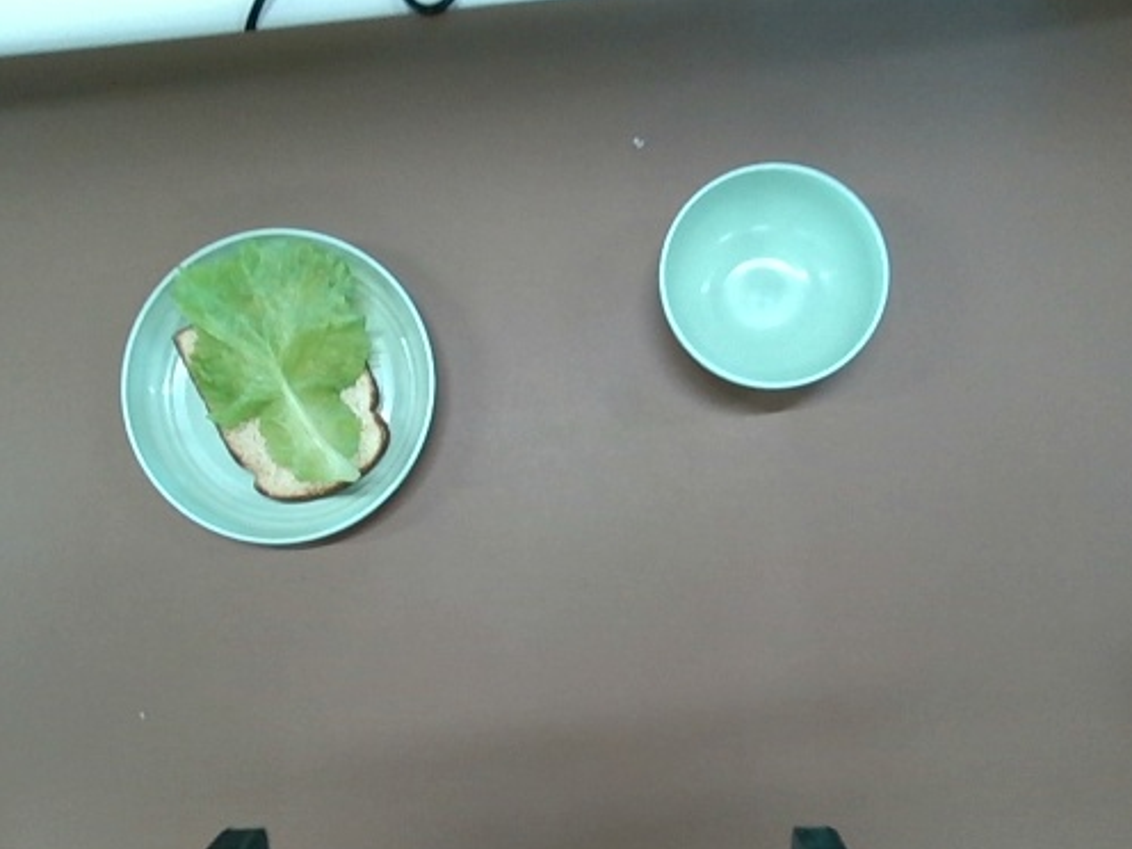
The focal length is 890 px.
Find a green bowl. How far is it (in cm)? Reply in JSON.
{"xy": [772, 270], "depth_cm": 55.9}
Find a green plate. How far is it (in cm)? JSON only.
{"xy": [179, 448], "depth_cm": 56.4}
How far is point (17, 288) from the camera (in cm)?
58.5
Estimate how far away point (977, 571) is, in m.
0.565
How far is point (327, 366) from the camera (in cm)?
55.1
